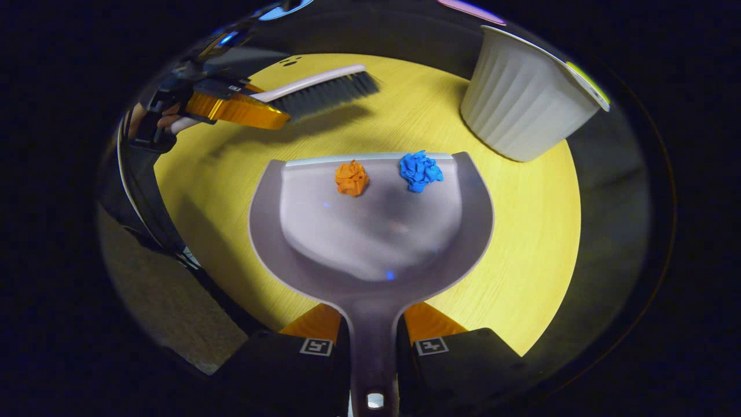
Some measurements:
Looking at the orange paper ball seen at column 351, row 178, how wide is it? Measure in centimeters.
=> Approximately 3.0 centimeters.
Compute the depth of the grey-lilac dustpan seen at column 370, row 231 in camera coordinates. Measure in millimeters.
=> About 165 millimeters from the camera.
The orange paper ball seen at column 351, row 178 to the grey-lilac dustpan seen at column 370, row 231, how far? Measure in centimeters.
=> It's about 5.9 centimeters.
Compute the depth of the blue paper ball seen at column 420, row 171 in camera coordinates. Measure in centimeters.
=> Roughly 16.9 centimeters.
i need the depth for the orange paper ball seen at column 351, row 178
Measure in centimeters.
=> Looks like 17.1 centimeters.
